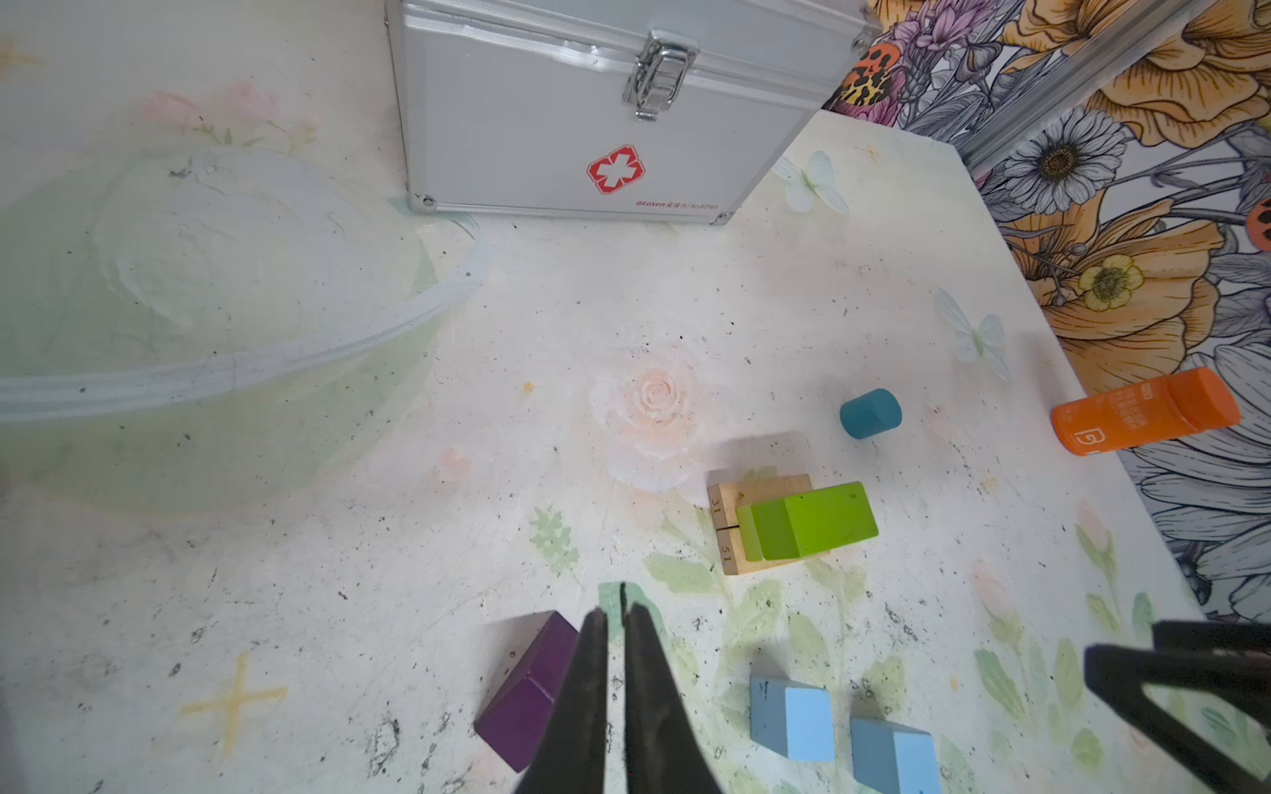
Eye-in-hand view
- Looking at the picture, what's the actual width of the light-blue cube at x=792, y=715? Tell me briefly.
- Close to 4.1 centimetres.
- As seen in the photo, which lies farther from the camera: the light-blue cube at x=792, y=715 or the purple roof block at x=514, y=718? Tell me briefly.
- The light-blue cube, by depth.
